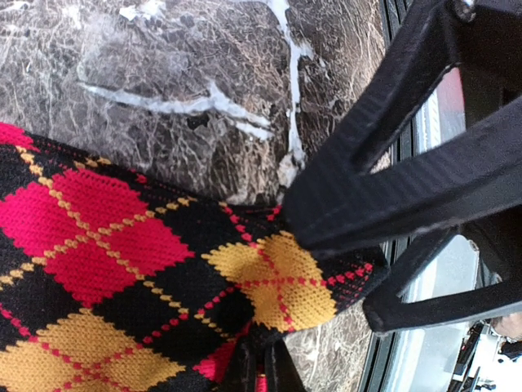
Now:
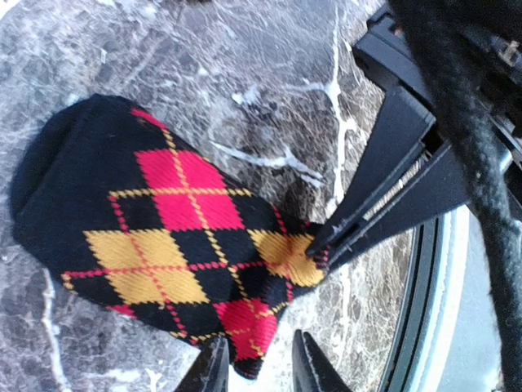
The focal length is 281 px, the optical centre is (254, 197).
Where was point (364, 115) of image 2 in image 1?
[322, 39]
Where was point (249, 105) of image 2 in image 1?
[146, 21]
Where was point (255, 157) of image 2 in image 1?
[158, 100]
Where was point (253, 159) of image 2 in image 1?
[154, 104]
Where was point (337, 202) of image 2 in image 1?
[294, 160]
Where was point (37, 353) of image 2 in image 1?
out of view
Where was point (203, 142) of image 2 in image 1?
[67, 86]
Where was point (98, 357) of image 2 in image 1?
out of view
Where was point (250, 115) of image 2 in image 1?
[149, 35]
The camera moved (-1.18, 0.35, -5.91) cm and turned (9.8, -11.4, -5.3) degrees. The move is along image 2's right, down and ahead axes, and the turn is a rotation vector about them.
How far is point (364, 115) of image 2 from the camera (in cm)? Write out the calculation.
Match in image 1: (322, 39)
Lens distortion: too large to triangulate
Depth ≈ 19.7 cm
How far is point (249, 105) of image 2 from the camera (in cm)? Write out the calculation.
Match in image 1: (146, 21)
Lens distortion: too large to triangulate
Depth ≈ 15.2 cm
